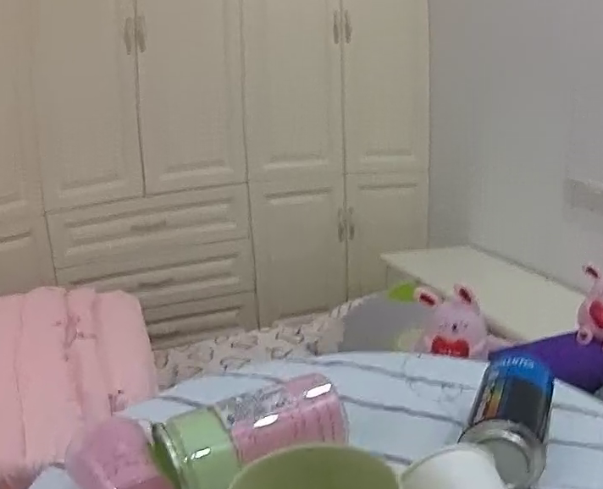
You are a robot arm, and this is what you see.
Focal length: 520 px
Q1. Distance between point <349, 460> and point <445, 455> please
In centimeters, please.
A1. About 7.1 centimeters

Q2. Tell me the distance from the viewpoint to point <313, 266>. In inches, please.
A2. About 86.3 inches

